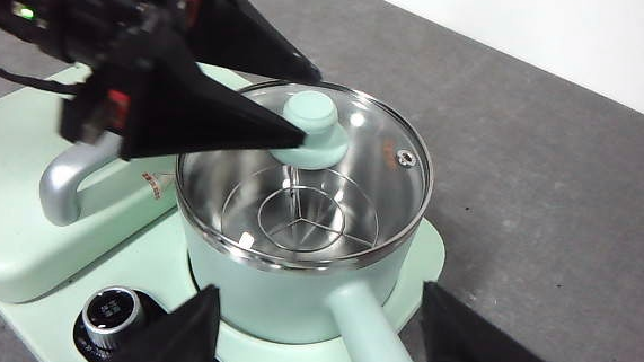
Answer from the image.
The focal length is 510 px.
Input: For alignment with the flat griddle at <17, 203>, what lateral step should the arm take? Round it.
Output: left 20 cm
Input: Tell me which way, left or right, the TCP should go for the steel rack at <300, 214>.
Output: left
Input: From the camera, how far is the steel rack at <300, 214>? Round it.
Output: 35 cm
Input: If the end effector travels 30 cm straight along where it's pointed, does it stop short of the flat griddle at <17, 203>?
Output: no
